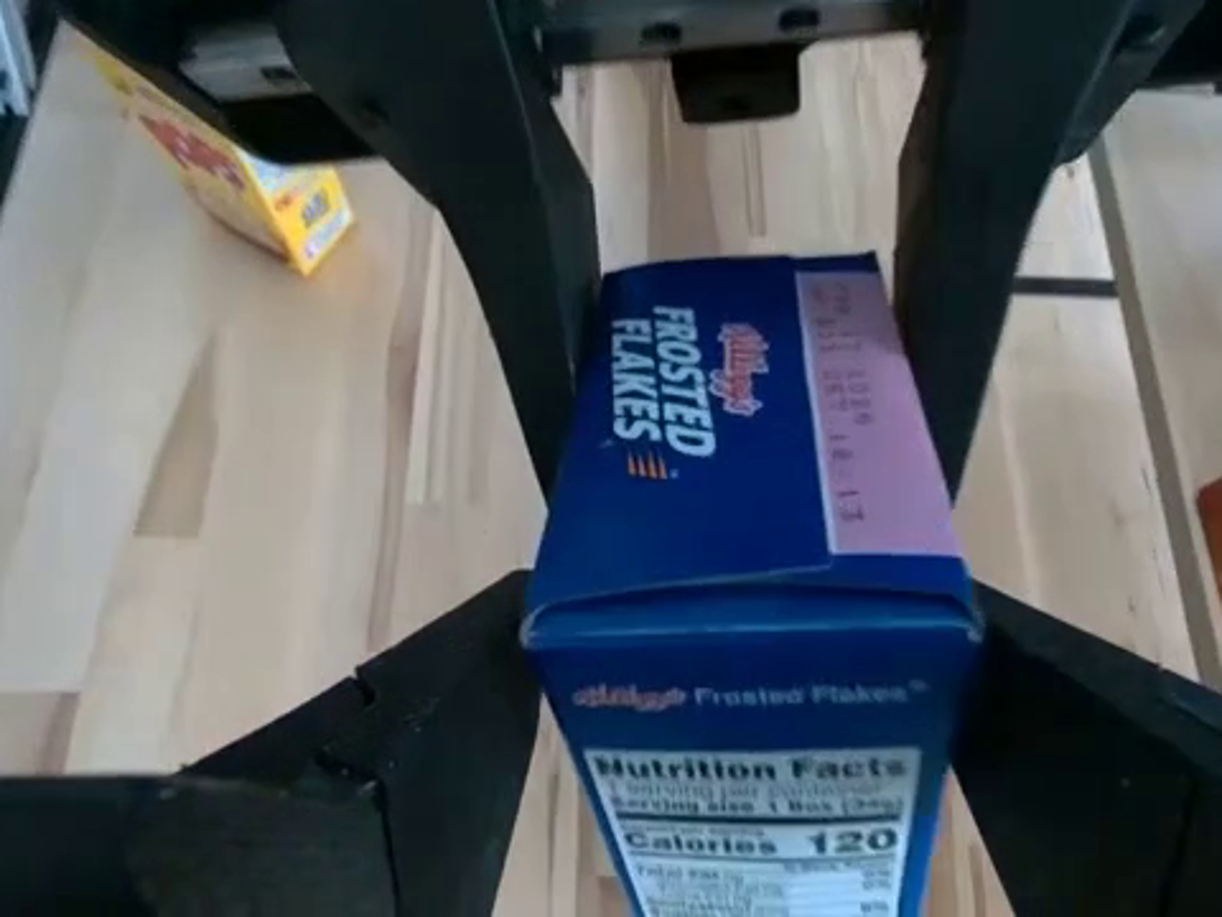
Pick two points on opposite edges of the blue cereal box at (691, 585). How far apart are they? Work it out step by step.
True size ≈ 4.1 cm
Endpoints: (533, 585), (968, 585)
Size in the image = 968 - 533 = 435 px
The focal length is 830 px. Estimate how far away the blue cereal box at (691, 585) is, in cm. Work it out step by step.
Depth = focal length × true size / size in the image = 830 × 4.1 / 435 = 7.8 cm
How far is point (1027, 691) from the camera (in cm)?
7.9
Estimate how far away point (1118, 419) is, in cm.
45.2
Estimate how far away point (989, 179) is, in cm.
10.0
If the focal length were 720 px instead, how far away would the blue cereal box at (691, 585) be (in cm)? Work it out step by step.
Depth = focal length × true size / size in the image = 720 × 4.1 / 435 = 6.8 cm
